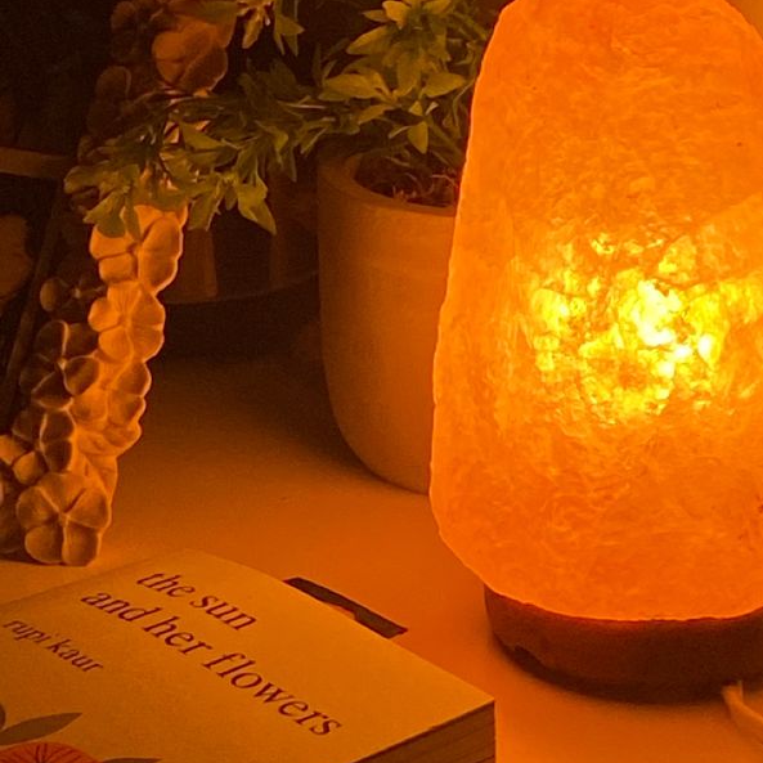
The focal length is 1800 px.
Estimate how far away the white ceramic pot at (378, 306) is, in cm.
92.9
